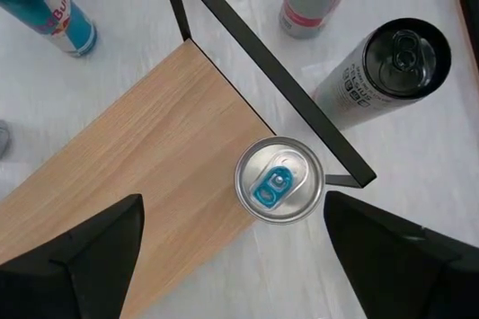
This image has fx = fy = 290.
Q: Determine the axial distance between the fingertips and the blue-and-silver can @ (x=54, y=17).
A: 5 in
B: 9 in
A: B: 9 in
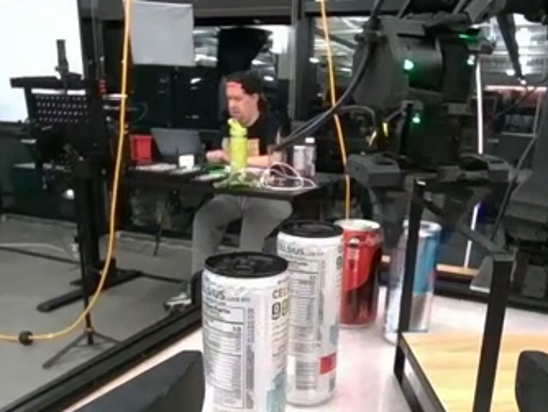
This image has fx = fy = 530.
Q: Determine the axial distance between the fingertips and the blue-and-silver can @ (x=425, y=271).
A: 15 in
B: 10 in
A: A: 15 in
